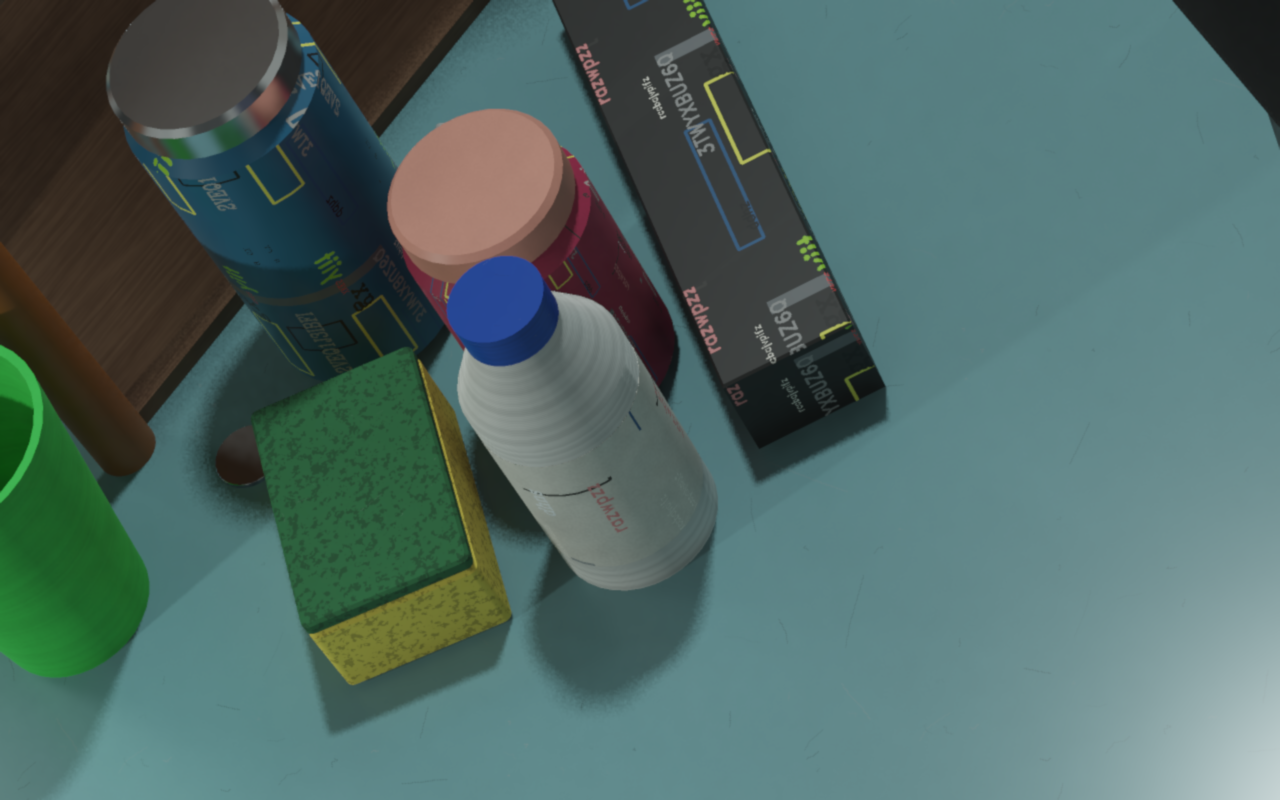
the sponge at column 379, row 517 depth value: 1.4 m
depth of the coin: 1.4 m
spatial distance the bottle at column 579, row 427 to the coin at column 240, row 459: 0.2 m
